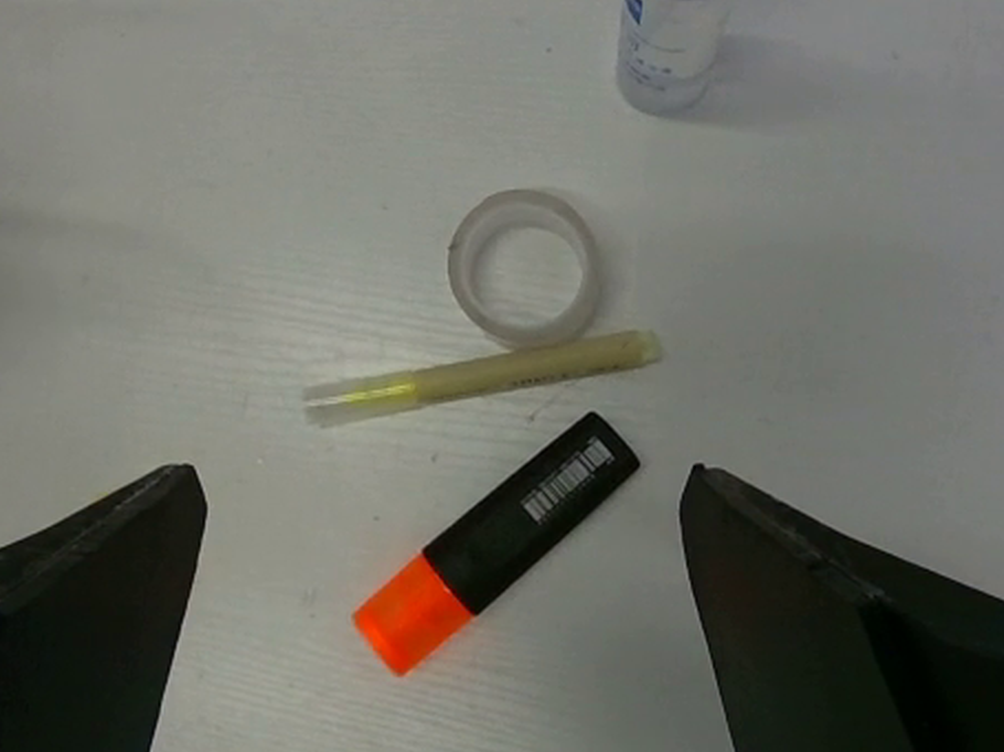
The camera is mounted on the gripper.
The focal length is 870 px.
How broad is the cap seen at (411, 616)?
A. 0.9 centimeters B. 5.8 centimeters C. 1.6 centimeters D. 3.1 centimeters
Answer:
D
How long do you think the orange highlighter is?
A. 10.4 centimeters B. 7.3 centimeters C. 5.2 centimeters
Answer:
A
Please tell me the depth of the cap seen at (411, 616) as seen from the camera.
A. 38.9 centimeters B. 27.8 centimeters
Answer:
B
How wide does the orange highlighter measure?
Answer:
2.5 centimeters
